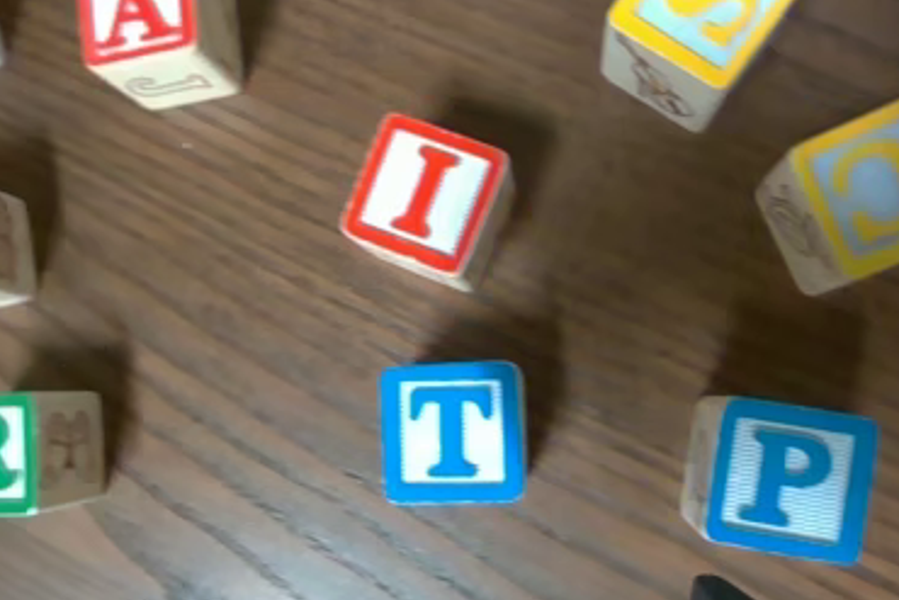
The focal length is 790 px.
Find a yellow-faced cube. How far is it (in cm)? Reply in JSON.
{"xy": [871, 197], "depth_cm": 15.6}
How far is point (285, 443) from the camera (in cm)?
20.9
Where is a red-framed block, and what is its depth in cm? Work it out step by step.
Location: (428, 205)
Endpoints: (405, 265), (458, 135)
Size in pixels = sqrt((458 - 405)**2 + (265 - 135)**2) = 140 px
Real size ~ 3.1 cm
Distance from the camera = focal length * real size / size in pixels = 790 * 3.1 / 140 = 17.5 cm
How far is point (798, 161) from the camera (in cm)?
16.0
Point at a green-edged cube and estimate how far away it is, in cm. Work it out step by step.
Location: (13, 440)
Endpoints: (17, 394), (17, 516)
Size in pixels = 516 - 394 = 122 px
Real size ~ 2.9 cm
Distance from the camera = focal length * real size / size in pixels = 790 * 2.9 / 122 = 18.8 cm
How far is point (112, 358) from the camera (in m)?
0.219
